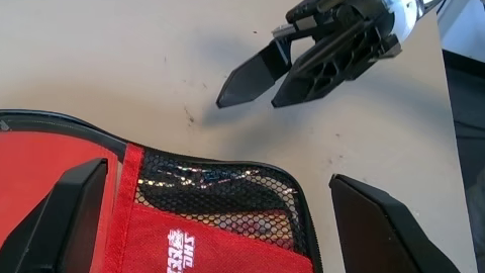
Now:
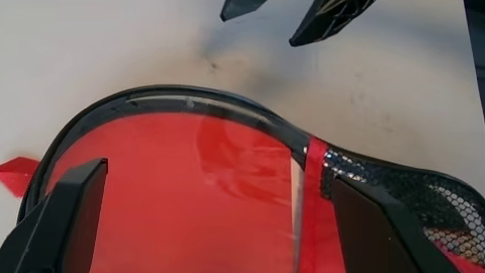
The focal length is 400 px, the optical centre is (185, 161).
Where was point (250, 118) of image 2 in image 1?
moved
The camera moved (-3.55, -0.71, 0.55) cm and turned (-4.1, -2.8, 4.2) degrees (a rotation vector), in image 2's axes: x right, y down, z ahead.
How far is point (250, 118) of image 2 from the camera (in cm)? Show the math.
Same point in image 1: it moved, so can't triangulate
Depth by eye ≈ 27.2 cm
